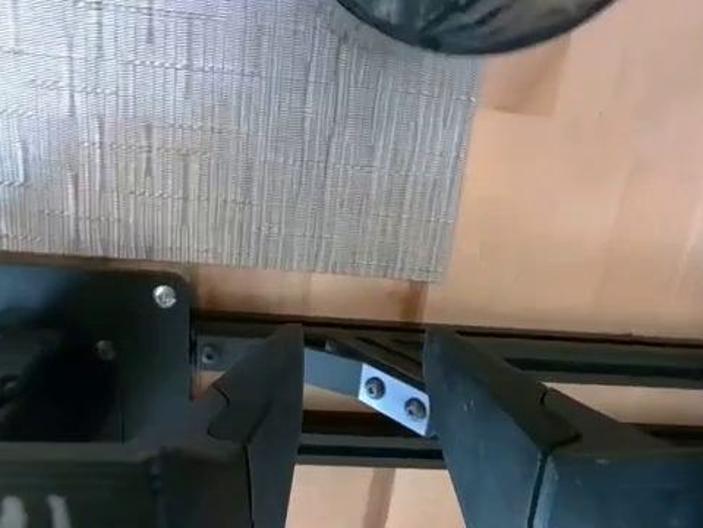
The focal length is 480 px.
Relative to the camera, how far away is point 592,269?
24.4 cm

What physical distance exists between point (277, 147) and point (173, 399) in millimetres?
121

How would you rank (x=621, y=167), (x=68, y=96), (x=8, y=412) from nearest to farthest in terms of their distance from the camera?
(x=8, y=412)
(x=68, y=96)
(x=621, y=167)

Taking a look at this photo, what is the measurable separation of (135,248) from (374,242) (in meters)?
0.109

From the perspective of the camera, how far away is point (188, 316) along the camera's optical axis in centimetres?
20.3

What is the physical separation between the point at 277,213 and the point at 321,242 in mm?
24

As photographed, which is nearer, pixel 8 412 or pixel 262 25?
pixel 8 412

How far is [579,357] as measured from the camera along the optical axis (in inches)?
9.35

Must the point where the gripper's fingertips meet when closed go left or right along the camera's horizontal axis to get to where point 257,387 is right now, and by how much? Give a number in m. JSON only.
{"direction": "left", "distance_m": 0.019}

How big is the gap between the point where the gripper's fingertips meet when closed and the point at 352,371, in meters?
0.093

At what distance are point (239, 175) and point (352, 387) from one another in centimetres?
10.4

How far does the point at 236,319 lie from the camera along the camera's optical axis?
8.71 inches

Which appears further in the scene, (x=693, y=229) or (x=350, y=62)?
(x=693, y=229)

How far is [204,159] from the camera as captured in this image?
0.203 metres

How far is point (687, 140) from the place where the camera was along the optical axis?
0.752ft

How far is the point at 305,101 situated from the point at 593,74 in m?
0.129

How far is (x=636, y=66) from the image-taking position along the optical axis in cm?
21.6

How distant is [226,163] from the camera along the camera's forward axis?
0.671 ft

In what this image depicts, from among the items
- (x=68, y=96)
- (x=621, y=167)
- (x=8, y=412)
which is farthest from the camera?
(x=621, y=167)

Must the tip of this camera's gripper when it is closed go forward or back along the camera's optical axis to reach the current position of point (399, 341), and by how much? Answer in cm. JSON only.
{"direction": "forward", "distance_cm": 11.1}

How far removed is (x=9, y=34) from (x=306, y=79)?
11.7cm

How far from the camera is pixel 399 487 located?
24.7 cm

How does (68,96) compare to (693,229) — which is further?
(693,229)

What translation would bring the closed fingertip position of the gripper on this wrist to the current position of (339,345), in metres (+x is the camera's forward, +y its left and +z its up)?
(0.098, 0.010, -0.016)

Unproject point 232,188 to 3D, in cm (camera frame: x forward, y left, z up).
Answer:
(20.8, 5.3, 3.3)

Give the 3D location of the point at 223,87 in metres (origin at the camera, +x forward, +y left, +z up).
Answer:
(0.195, 0.054, 0.074)

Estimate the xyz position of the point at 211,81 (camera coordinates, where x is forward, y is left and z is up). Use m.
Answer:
(0.194, 0.058, 0.076)
